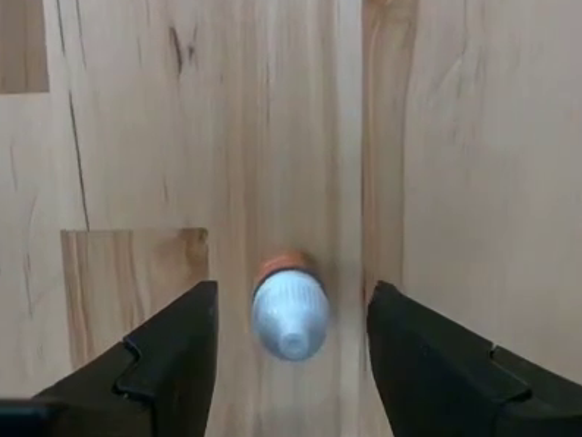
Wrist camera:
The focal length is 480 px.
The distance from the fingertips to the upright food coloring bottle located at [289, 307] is 0.3 cm.
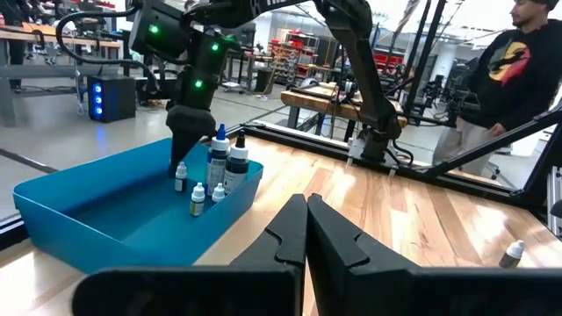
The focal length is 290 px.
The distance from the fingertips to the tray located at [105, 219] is 35.3 cm.
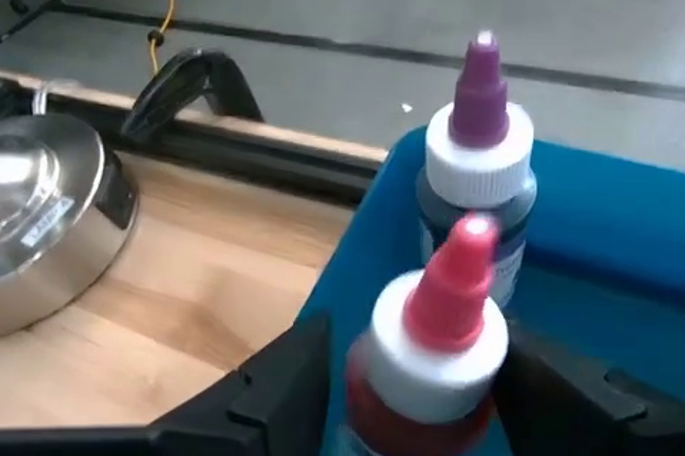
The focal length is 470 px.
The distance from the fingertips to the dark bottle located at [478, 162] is 4.4 cm.
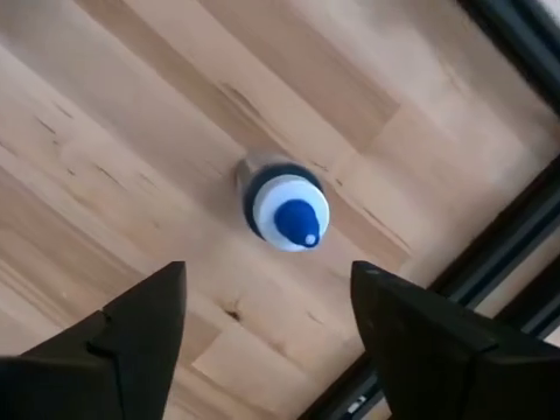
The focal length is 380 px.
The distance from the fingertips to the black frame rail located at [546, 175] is 22.1 cm.
